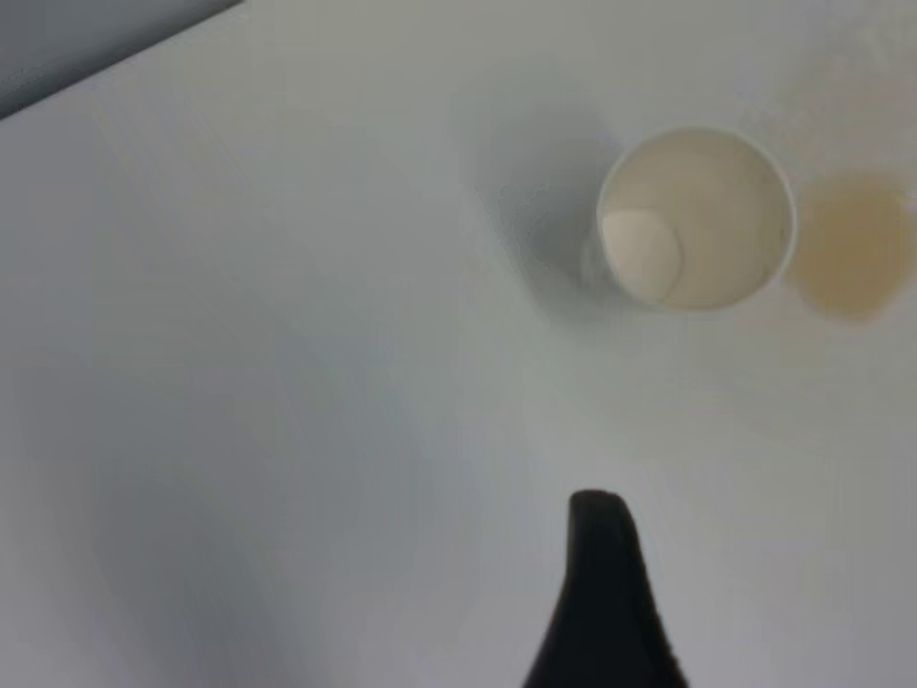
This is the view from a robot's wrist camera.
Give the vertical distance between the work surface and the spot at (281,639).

0.0 centimeters.

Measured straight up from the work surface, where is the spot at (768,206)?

9.9 centimeters.

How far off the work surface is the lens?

50.5 centimeters.

